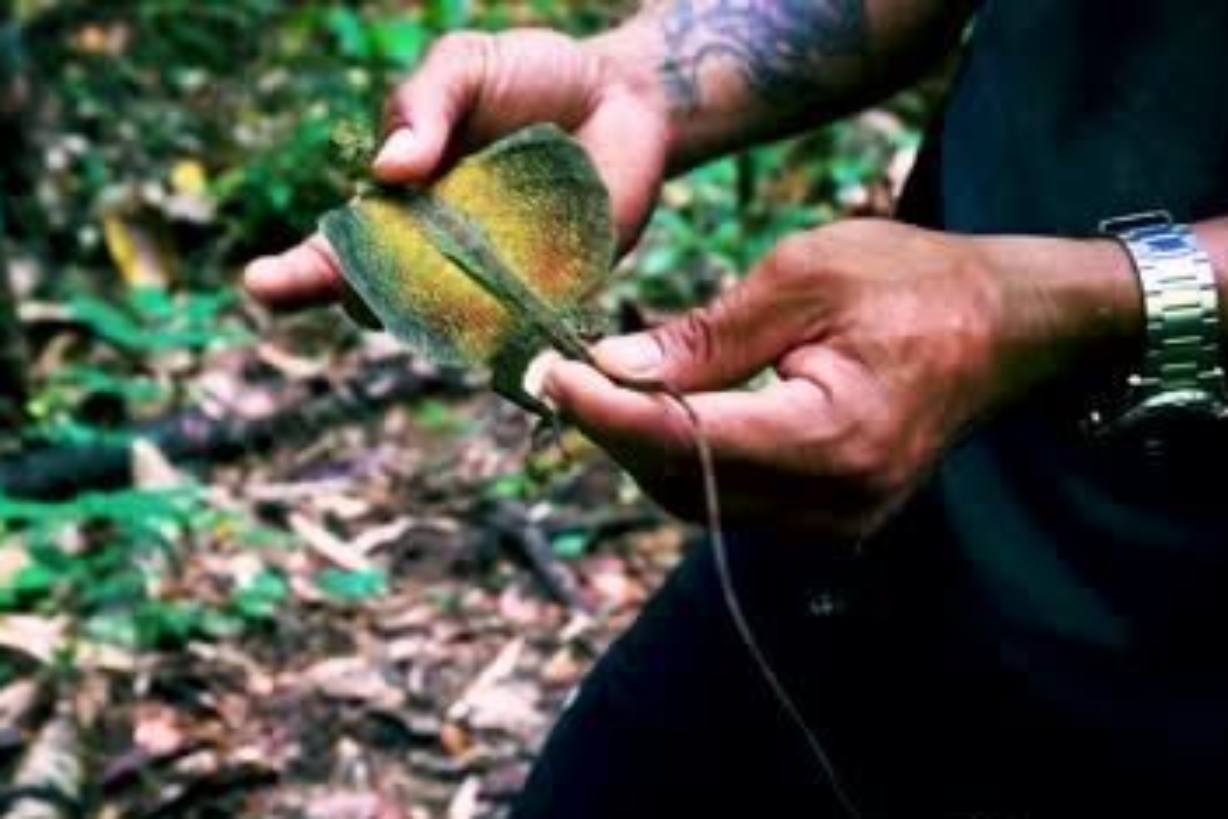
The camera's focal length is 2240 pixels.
Question: What is the distance between the camera and the wristwatch?
Options: 12.6 inches | 24.0 inches
Answer: 24.0 inches

Question: So how far away from us is the spot at pixel [715, 418] in this picture?
Options: 35.9 inches | 23.7 inches | 54.4 inches
Answer: 23.7 inches

Question: For this image, determine the depth of the spot at pixel [1058, 736].
Options: 27.3 inches | 14.1 inches | 52.9 inches
Answer: 27.3 inches

Question: dist the spot at pixel [1058, 736] to the wristwatch at [1170, 341]?
Options: 5.7 inches | 3.5 inches
Answer: 5.7 inches

Question: Measure how far the spot at pixel [715, 418] and the spot at pixel [697, 796] are from each other.
Options: 16.9 inches | 2.3 inches | 4.5 inches | 8.7 inches
Answer: 8.7 inches

